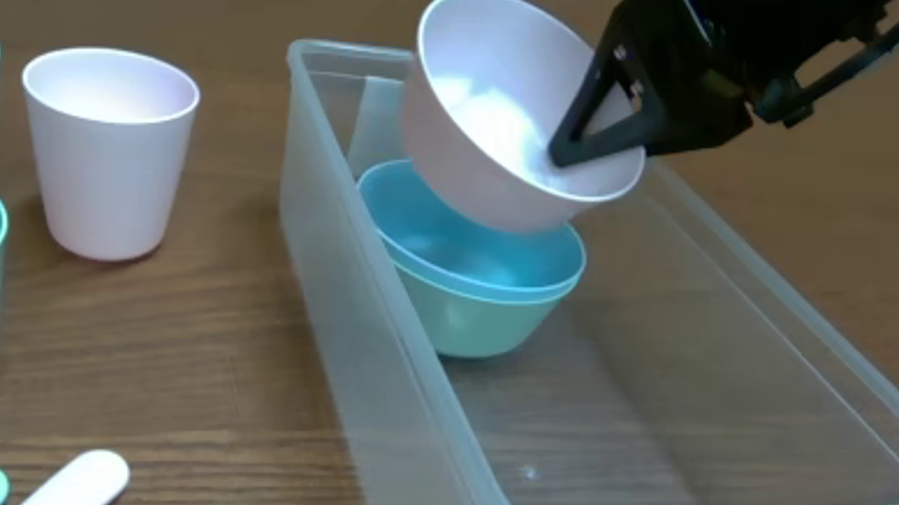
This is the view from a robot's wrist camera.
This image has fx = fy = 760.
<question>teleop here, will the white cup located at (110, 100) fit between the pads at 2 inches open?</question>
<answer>no</answer>
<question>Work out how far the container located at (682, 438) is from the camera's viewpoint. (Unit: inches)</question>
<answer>about 14.6 inches</answer>
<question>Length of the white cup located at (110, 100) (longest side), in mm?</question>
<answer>about 102 millimeters</answer>
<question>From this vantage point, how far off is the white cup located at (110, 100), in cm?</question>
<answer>about 37.1 centimeters</answer>
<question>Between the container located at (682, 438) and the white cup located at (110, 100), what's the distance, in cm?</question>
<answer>about 32.8 centimeters</answer>
